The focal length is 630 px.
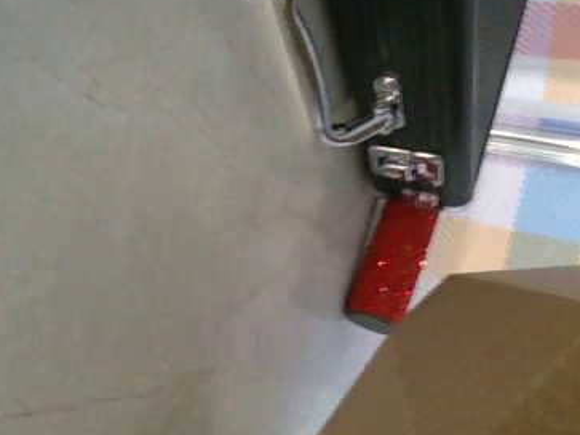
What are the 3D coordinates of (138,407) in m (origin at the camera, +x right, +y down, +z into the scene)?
(-0.049, 0.062, 0.206)

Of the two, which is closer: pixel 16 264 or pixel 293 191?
pixel 16 264

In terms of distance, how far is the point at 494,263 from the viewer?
2.586 feet

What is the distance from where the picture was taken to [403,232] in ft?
1.345

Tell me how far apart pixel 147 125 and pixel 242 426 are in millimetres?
161

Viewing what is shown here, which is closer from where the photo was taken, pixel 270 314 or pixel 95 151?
pixel 95 151

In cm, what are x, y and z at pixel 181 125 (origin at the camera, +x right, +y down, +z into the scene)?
(-3.3, -2.8, 19.9)

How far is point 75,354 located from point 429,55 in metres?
0.190

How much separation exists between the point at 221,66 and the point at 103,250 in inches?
2.98

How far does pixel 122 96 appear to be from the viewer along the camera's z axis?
172 millimetres

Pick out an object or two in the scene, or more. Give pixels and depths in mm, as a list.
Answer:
- chrome handle [296, 16]: 240 mm

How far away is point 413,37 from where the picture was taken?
27.0cm

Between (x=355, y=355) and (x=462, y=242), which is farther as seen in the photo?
(x=462, y=242)

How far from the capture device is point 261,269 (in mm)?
274

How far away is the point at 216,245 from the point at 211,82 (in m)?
0.060

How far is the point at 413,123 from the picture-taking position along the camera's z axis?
0.317m

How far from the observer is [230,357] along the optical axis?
263 mm

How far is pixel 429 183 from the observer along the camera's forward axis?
1.173ft
